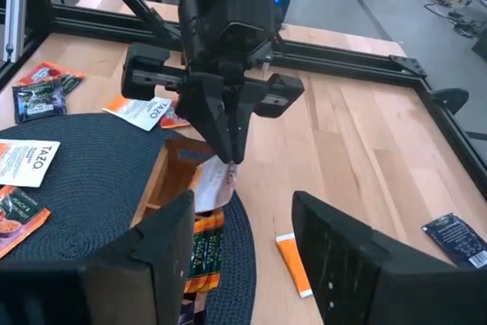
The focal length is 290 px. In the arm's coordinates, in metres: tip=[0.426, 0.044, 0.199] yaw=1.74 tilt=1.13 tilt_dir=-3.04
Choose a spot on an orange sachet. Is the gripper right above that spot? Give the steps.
Orange sachet: at (290, 263)
Where the gripper would land: below the picture
Offset right in the picture ~ 0.096 m
Offset up in the picture ~ 0.076 m
Picture right, in the arm's axes = (cos(yaw), sin(yaw)) = (cos(1.74), sin(1.74)) = (-0.168, 0.986)
Picture up, in the arm's axes = (-sin(yaw), cos(yaw)) = (-0.986, -0.168)
Move = offset right * picture right + offset up * picture up = 0.096 * (-0.168, 0.986) + 0.076 * (-0.986, -0.168) = (-0.091, 0.082) m
Goal = tip + move = (0.426, 0.044) + (-0.091, 0.082) = (0.335, 0.126) m
Distance to move = sqrt((-0.091)**2 + 0.082**2) = 0.122 m
Lined up (within 0.02 m)? 0.122 >= 0.02, so no
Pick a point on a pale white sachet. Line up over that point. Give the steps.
Pale white sachet: at (215, 184)
Where the gripper would land: below the picture
Offset right in the picture ~ 0.003 m
Offset up in the picture ~ 0.100 m
Picture right, in the arm's axes = (cos(yaw), sin(yaw)) = (cos(1.74), sin(1.74)) = (-0.168, 0.986)
Picture up, in the arm's axes = (-sin(yaw), cos(yaw)) = (-0.986, -0.168)
Move = offset right * picture right + offset up * picture up = 0.003 * (-0.168, 0.986) + 0.100 * (-0.986, -0.168) = (-0.099, -0.014) m
Goal = tip + move = (0.426, 0.044) + (-0.099, -0.014) = (0.327, 0.030) m
Distance to move = sqrt((-0.099)**2 + (-0.014)**2) = 0.100 m
Already lined up (within 0.02 m)? 0.100 >= 0.02, so no
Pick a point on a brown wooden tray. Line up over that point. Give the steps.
Brown wooden tray: at (164, 177)
Where the gripper would land: below the picture
Offset right in the picture ~ -0.048 m
Offset up in the picture ~ 0.157 m
Picture right, in the arm's axes = (cos(yaw), sin(yaw)) = (cos(1.74), sin(1.74)) = (-0.168, 0.986)
Picture up, in the arm's axes = (-sin(yaw), cos(yaw)) = (-0.986, -0.168)
Move = offset right * picture right + offset up * picture up = -0.048 * (-0.168, 0.986) + 0.157 * (-0.986, -0.168) = (-0.147, -0.074) m
Goal = tip + move = (0.426, 0.044) + (-0.147, -0.074) = (0.279, -0.030) m
Distance to move = sqrt((-0.147)**2 + (-0.074)**2) = 0.165 m
Already lined up (within 0.02 m)? 0.165 >= 0.02, so no
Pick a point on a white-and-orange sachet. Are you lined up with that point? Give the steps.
White-and-orange sachet: at (13, 162)
Where the gripper would land: below the picture
Offset right in the picture ~ -0.224 m
Offset up in the picture ~ 0.171 m
Picture right, in the arm's axes = (cos(yaw), sin(yaw)) = (cos(1.74), sin(1.74)) = (-0.168, 0.986)
Picture up, in the arm's axes = (-sin(yaw), cos(yaw)) = (-0.986, -0.168)
Move = offset right * picture right + offset up * picture up = -0.224 * (-0.168, 0.986) + 0.171 * (-0.986, -0.168) = (-0.131, -0.250) m
Goal = tip + move = (0.426, 0.044) + (-0.131, -0.250) = (0.295, -0.206) m
Distance to move = sqrt((-0.131)**2 + (-0.250)**2) = 0.282 m
Lined up (within 0.02 m)? 0.282 >= 0.02, so no
